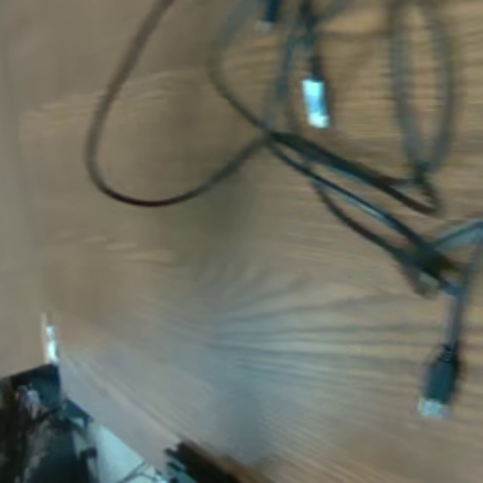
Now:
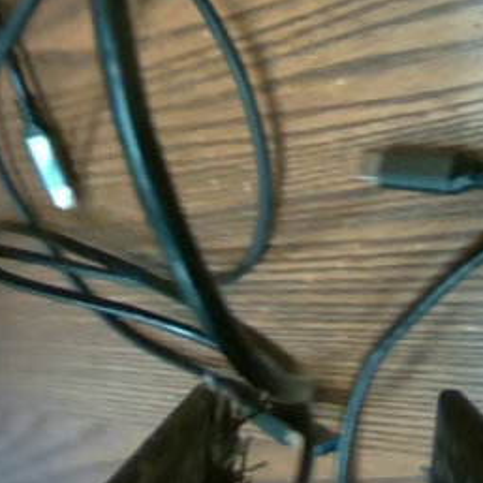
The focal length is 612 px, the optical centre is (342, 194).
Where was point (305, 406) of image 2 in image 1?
[440, 272]
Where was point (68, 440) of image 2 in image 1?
[279, 288]
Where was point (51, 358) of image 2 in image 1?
[283, 229]
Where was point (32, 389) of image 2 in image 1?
[265, 250]
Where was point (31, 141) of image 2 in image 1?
[307, 84]
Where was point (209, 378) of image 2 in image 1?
[386, 249]
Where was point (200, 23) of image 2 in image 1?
[424, 26]
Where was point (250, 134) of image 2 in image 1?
[443, 94]
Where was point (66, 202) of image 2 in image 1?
[320, 123]
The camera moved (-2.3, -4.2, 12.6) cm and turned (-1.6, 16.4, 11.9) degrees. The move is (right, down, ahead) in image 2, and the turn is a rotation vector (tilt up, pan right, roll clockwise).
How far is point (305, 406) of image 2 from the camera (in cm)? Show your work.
Same point in image 1: (440, 272)
Lens distortion: small
Corrected for the turn = (440, 272) rotated by (1.6, -16.4, -11.9) degrees = (277, 251)
Shift in y = 251 − 406 = -155 px
Pixels from centre = 251 − 194 = 57 px
Depth = (focal length × move down − pixels from centre × move ahead) / shift = (612 × (-4.2) − 57 × 12.6) / (-155) = (-2570.4 − 718.2) / (-155) = -3288.6 / (-155) = 21.2 cm
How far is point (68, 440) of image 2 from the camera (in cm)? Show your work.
Same point in image 1: (279, 288)
Lens distortion: small
Corrected for the turn = (279, 288) rotated by (1.6, -16.4, -11.9) degrees = (115, 307)
Shift in y = 307 − 440 = -133 px
Pixels from centre = 307 − 194 = 113 px
Depth = (focal length × move down − pixels from centre × move ahead) / shift = (612 × (-4.2) − 113 × 12.6) / (-133) = (-2570.4 − 1423.8) / (-133) = -3994.2 / (-133) = 30.0 cm
